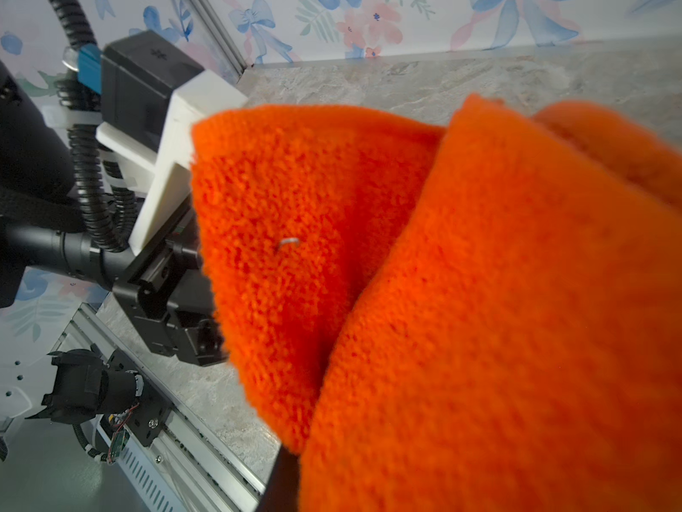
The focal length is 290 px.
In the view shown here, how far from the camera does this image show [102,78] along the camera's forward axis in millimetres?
101

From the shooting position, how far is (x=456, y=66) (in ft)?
1.739

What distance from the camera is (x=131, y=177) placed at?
0.441 ft

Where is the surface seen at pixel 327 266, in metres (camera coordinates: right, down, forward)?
(-0.003, 0.002, 0.063)

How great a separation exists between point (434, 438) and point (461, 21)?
0.659 metres

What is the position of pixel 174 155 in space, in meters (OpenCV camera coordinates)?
(-0.069, -0.039, 0.114)

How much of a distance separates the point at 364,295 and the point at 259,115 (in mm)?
43

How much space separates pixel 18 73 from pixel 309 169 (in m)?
0.777

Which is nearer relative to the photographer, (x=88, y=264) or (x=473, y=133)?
(x=473, y=133)

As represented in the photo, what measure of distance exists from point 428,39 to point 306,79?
0.277 metres

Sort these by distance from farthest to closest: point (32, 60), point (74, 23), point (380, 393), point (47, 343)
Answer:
point (47, 343)
point (32, 60)
point (74, 23)
point (380, 393)

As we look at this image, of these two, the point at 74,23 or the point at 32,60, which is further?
the point at 32,60

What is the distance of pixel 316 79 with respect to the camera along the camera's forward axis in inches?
26.14

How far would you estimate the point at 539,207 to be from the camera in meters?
0.053

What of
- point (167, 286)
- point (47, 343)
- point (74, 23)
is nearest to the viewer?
point (74, 23)

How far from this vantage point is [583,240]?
0.164ft

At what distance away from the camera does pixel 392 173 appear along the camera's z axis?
6.8cm

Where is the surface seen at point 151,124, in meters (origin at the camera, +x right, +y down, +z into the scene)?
(-0.075, -0.048, 0.109)

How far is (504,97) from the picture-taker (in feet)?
1.547

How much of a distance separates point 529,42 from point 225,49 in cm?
73.2

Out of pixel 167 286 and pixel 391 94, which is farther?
pixel 391 94

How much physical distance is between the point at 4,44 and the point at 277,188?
0.778 m

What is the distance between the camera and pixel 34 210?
14.0 cm
